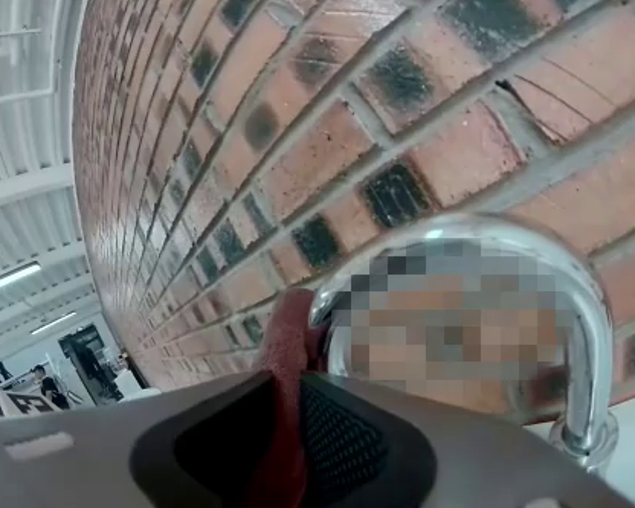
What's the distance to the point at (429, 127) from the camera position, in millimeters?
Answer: 129 millimeters.
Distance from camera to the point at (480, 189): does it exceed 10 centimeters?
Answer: Yes.
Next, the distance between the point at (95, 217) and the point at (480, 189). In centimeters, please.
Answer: 146.7 centimeters.
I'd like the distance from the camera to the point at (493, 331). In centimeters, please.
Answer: 14.5 centimeters.
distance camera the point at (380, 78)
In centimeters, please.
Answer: 13.2 centimeters.
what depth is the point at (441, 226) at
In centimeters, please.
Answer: 7.2 centimeters.
